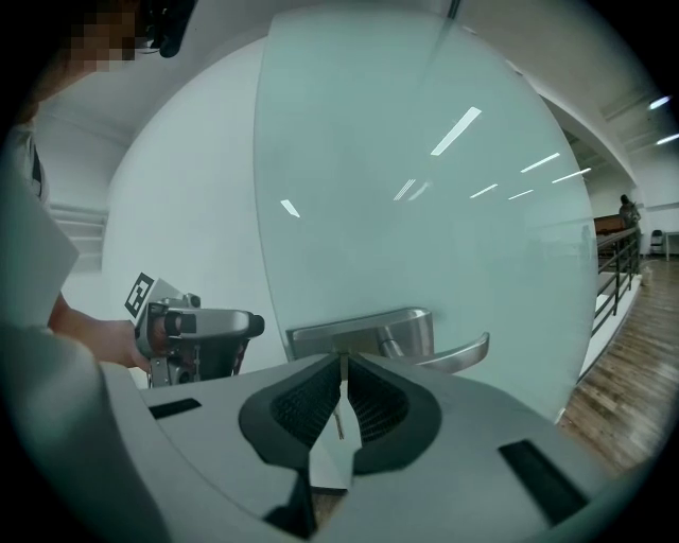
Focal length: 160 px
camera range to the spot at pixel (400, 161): 17.9 centimeters.
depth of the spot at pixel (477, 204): 17.9 centimeters.
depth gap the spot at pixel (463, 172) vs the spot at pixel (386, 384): 11.3 centimeters.
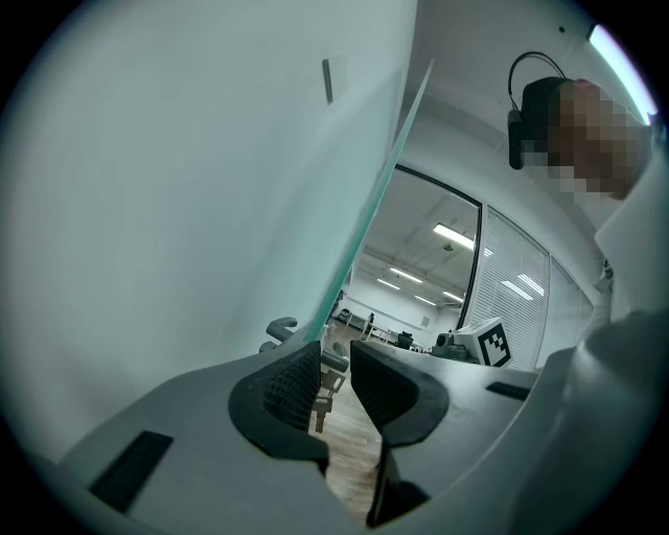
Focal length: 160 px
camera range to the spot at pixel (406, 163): 112.2 centimeters.
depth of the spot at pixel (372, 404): 7.7 centimeters.
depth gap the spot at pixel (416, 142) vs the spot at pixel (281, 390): 109.4 centimeters.
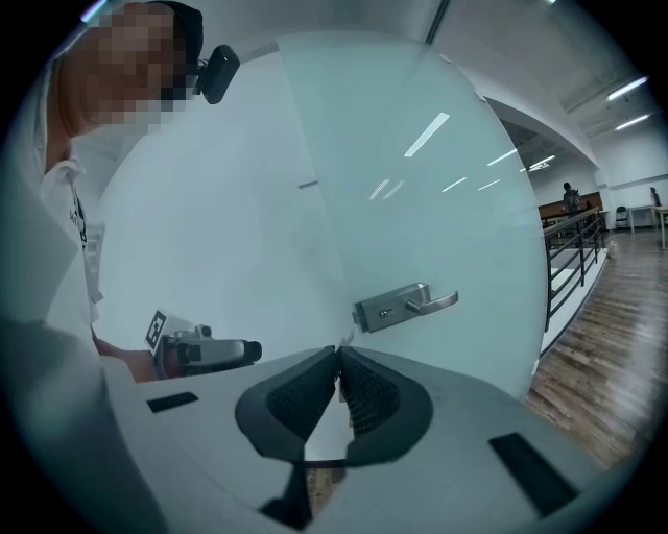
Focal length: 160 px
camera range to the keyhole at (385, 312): 32.7 centimeters.
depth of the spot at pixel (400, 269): 35.0 centimeters.
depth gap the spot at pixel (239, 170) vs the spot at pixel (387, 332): 5.7 centimeters.
